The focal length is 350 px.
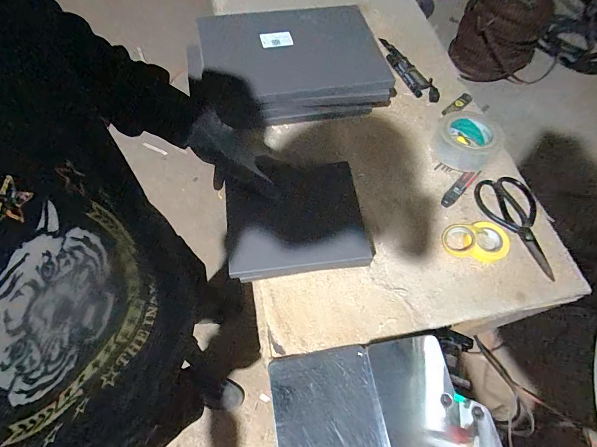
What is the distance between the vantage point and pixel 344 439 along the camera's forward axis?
42.9 cm

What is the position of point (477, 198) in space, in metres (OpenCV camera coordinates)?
(0.312, -0.044, 0.604)

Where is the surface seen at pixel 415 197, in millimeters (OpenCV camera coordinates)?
(206, -47, 609)

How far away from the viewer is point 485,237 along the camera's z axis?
1.817ft

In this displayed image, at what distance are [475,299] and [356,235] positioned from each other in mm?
206

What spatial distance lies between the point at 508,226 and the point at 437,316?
0.208 metres

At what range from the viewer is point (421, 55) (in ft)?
3.243

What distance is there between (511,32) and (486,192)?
157.5cm

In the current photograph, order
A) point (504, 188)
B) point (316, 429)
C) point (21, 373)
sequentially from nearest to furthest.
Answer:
point (21, 373), point (316, 429), point (504, 188)

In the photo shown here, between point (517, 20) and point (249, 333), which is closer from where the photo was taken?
point (249, 333)

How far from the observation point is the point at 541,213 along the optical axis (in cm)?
59.2

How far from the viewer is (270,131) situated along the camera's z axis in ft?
2.152

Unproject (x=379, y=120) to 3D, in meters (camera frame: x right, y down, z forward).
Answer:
(0.161, -0.205, 0.685)

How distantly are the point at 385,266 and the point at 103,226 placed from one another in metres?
0.398

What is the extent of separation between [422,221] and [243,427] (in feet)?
3.451

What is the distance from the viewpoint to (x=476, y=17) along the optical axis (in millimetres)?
1787

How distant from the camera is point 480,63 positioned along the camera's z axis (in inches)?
74.18

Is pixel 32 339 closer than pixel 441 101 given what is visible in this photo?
Yes

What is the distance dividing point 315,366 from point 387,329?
0.378 feet

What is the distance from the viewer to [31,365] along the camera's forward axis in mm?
226

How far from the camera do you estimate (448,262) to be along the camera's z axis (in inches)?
21.67

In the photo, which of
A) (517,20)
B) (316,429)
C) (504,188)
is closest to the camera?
(316,429)

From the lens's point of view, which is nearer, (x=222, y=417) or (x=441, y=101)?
(x=441, y=101)
